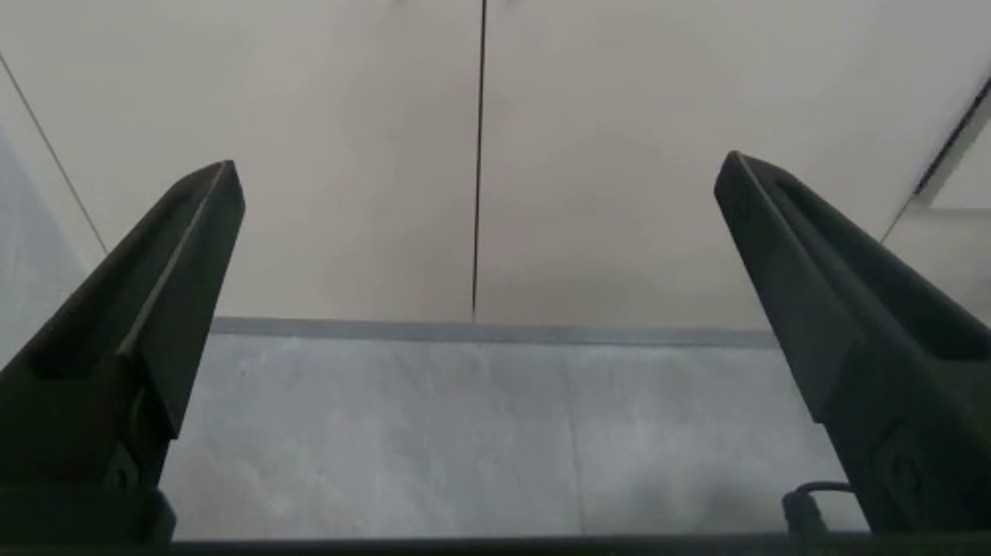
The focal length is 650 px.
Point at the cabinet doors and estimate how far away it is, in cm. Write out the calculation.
Position in the image: (635, 80)
Edge pixels: (485, 86), (980, 86)
Apparent span = 980 - 485 = 495 px
True span ~ 37.9 cm
Distance = focal length * true span / apparent span = 650 * 37.9 / 495 = 49.8 cm
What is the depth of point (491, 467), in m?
0.727
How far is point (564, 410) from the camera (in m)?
0.773
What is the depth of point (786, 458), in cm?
72.3
